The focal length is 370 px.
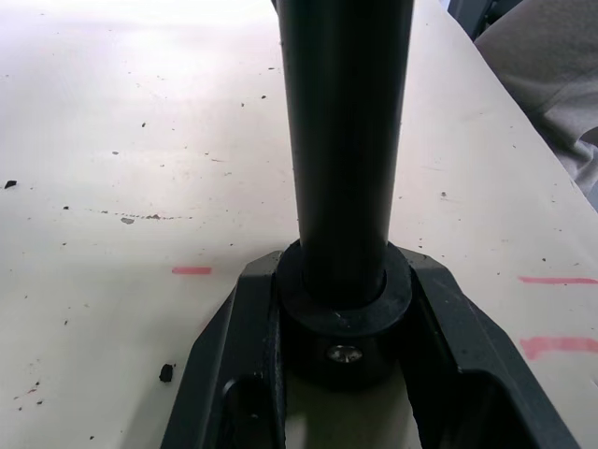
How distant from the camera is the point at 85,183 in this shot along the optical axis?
13.8cm

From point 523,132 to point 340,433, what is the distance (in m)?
0.15

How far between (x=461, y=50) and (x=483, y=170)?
0.12 meters

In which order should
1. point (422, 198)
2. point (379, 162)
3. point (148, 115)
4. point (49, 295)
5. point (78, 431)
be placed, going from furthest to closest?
1. point (148, 115)
2. point (422, 198)
3. point (49, 295)
4. point (78, 431)
5. point (379, 162)

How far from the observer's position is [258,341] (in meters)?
0.06

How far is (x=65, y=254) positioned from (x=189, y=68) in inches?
5.24

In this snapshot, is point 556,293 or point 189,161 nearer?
point 556,293

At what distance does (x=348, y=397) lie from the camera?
0.274 ft

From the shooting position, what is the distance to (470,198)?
0.13 meters

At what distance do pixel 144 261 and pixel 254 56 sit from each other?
15.0 centimetres

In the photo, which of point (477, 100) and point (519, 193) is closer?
point (519, 193)

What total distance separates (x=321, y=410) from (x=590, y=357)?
0.228 ft

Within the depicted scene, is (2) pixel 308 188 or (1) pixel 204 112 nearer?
(2) pixel 308 188

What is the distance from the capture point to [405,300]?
70 mm

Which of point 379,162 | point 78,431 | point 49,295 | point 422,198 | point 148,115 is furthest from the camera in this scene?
point 148,115

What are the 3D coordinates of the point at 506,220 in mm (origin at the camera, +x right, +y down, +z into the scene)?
(71, -1, 124)

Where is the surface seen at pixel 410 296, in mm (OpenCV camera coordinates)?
(22, 14, 71)

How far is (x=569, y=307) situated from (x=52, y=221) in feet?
0.53

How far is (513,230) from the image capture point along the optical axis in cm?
12.1

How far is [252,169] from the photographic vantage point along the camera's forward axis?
0.466 ft

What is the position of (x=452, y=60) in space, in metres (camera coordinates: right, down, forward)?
(0.090, -0.095, 0.213)

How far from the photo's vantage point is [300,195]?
0.06 metres

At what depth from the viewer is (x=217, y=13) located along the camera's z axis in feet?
0.86
